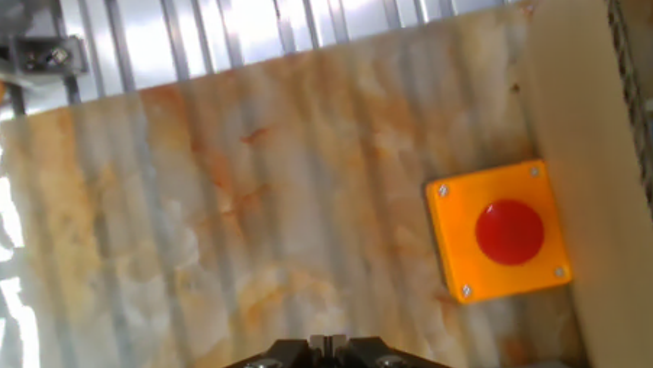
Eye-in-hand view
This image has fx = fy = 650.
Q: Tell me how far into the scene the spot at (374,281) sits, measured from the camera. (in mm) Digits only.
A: 470
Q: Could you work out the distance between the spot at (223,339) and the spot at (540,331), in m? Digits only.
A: 0.226
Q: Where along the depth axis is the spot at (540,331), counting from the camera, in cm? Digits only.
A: 46.8
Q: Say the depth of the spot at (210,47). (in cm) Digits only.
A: 47.7
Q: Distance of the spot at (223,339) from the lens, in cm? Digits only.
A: 47.1
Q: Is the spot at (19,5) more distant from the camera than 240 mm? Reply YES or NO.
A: YES.
